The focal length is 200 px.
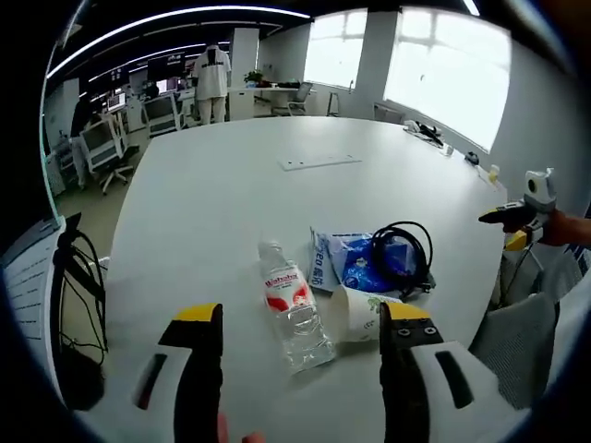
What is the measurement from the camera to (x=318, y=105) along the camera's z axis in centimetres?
352.8

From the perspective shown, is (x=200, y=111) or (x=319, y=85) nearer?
(x=200, y=111)

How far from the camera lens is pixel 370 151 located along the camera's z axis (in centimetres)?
71.0

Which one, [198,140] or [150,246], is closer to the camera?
[150,246]

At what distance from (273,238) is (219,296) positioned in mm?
134

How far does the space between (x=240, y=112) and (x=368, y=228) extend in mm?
3142

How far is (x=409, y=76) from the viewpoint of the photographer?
1871 mm

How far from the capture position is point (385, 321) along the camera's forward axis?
84mm

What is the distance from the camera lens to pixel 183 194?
0.385m

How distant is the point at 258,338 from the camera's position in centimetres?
20.0

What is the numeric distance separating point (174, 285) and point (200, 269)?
5.1 centimetres

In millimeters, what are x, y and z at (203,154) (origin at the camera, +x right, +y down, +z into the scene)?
(-313, -208, 542)

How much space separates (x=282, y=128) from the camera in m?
0.797

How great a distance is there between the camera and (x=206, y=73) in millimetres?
1721

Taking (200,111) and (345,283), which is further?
(200,111)

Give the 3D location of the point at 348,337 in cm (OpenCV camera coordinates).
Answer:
(4.6, 11.6, 16.3)

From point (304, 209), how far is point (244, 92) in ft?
10.119

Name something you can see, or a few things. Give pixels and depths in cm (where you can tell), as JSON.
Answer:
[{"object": "coiled black cable", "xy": [403, 256]}, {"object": "white table", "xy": [231, 195], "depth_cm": 39.9}, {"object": "flat white strip", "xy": [319, 162], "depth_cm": 55.7}, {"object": "paper cup", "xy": [363, 311], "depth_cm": 17.8}, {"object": "blue plastic packet", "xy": [355, 262], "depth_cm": 27.8}, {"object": "clear water bottle", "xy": [293, 306]}]
